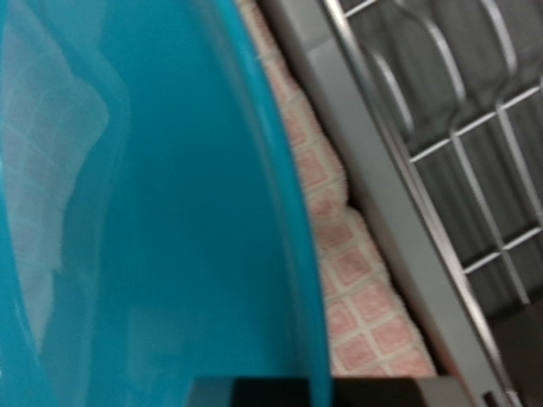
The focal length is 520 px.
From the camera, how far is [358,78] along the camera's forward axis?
8.67 inches

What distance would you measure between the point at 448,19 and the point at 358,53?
4.70 inches

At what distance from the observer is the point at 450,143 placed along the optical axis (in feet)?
1.058

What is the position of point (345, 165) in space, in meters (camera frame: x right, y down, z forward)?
(0.031, -0.018, 0.245)

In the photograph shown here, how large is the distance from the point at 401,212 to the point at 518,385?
0.121 m

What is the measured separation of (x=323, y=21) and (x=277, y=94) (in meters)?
0.037

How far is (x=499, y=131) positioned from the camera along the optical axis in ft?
1.074

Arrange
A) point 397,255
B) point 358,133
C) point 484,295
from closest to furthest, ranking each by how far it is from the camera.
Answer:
point 358,133, point 397,255, point 484,295

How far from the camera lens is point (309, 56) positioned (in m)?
0.217

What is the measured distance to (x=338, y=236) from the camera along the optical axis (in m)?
0.268

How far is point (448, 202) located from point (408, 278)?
0.097m

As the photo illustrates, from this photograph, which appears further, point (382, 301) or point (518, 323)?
point (518, 323)

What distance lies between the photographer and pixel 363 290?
0.880 ft

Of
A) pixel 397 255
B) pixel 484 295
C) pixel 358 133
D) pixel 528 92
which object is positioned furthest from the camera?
pixel 484 295

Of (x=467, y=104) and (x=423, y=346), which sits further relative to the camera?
(x=467, y=104)

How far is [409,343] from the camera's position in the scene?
0.909 feet

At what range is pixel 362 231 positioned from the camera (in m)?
0.269

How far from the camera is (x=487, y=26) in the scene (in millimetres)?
312

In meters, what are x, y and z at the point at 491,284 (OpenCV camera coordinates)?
(0.140, 0.054, 0.347)

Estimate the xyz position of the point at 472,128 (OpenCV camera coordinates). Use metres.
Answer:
(0.119, -0.046, 0.323)

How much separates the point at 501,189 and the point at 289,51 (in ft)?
0.605

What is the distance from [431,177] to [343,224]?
94mm
